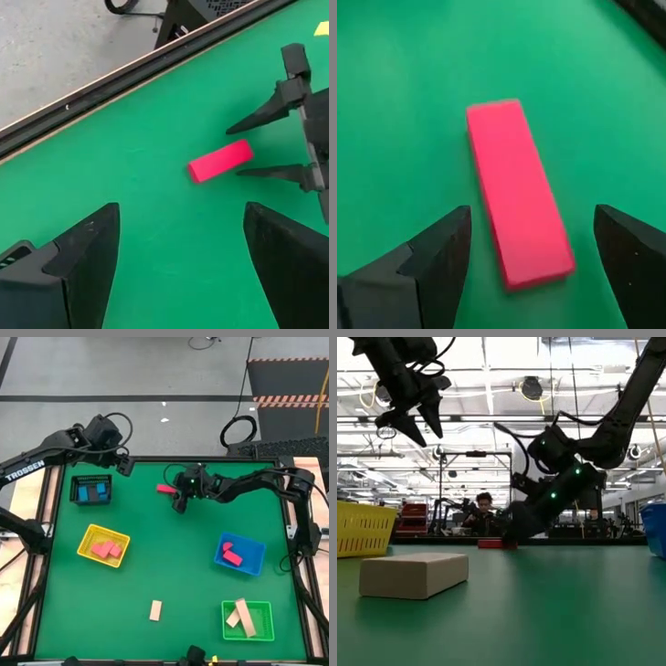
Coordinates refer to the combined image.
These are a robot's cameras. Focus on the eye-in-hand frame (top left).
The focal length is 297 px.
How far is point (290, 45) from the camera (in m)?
0.283
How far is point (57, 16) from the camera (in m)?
1.277
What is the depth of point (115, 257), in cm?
9.6
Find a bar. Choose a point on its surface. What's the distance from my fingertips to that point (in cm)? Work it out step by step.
Where the fingertips would meet: at (182, 219), depth ~ 11.0 cm
Bar: at (220, 162), depth ~ 33.0 cm
Forward = object depth - fingertip depth = 33.0 - 11.0 = 22.0 cm
Right of the fingertips ~ 6.3 cm
Down from the fingertips ~ -2.5 cm
Distance = sqrt(forward**2 + right**2 + down**2) = sqrt(22.0**2 + 6.3**2 + (-2.5)**2) = 23.0 cm
